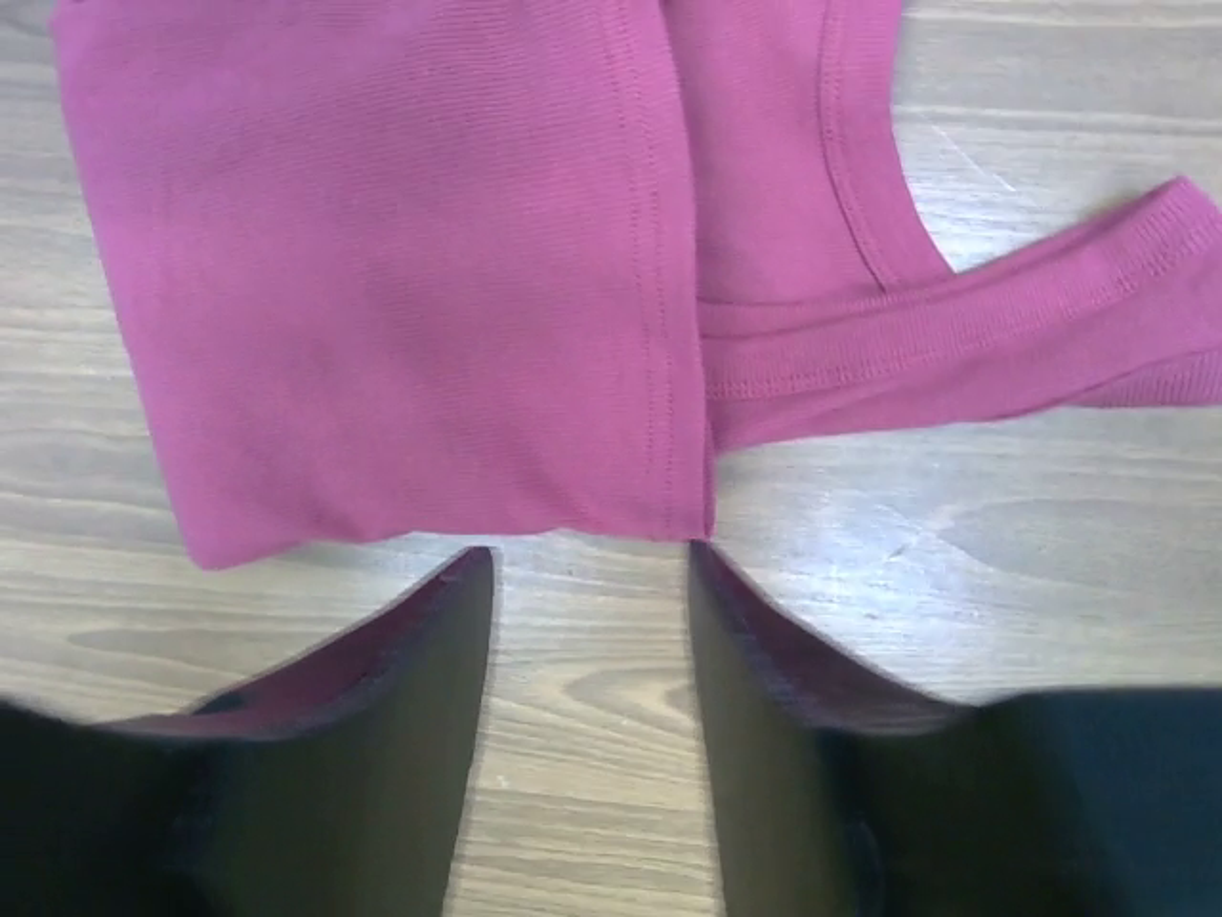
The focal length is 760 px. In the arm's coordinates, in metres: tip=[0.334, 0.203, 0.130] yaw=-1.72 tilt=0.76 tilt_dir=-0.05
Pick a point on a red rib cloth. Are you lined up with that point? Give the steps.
Red rib cloth: at (464, 266)
Going straight down, the gripper lands at: (623, 499)
Error right in the picture ~ -0.043 m
Error up in the picture ~ 0.068 m
Picture right, in the arm's axes = (cos(yaw), sin(yaw)) = (cos(-1.72), sin(-1.72)) = (-0.149, -0.989)
Picture up, in the arm's axes = (-sin(yaw), cos(yaw)) = (0.989, -0.149)
Move = error right * picture right + error up * picture up = -0.043 * (-0.149, -0.989) + 0.068 * (0.989, -0.149) = (0.074, 0.032) m
Target = tip + move = (0.334, 0.203) + (0.074, 0.032) = (0.408, 0.235) m
Length of the move = sqrt(0.074**2 + 0.032**2) = 0.081 m
Lined up (within 0.02 m)? 0.081 >= 0.02, so no
